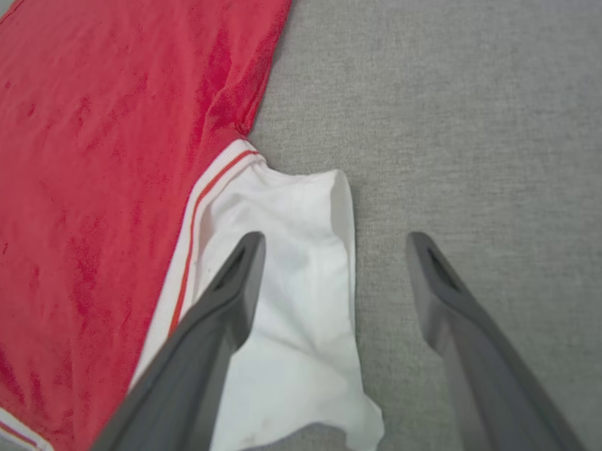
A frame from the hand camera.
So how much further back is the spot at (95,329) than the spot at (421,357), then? 5.1 cm
